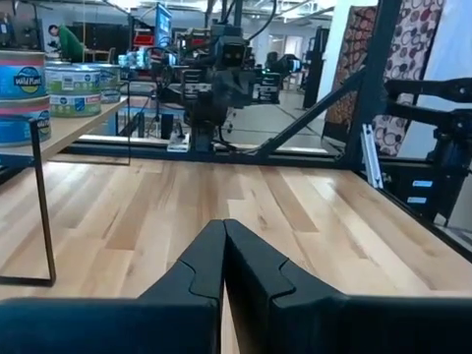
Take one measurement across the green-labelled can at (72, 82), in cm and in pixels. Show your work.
Physical size ~ 3.8 cm
Opposite edges: (72, 66), (72, 94)
Size in pixels = 94 - 66 = 28 px
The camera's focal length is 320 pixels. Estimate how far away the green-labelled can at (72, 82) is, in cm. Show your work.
Distance = focal length * physical size / size in pixels = 320 * 3.8 / 28 = 43.4 cm
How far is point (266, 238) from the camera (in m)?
0.451
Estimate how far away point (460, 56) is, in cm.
234.2
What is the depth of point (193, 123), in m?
0.733
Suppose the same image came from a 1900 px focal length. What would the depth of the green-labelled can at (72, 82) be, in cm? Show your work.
Distance = focal length * physical size / size in pixels = 1900 * 3.8 / 28 = 257.9 cm
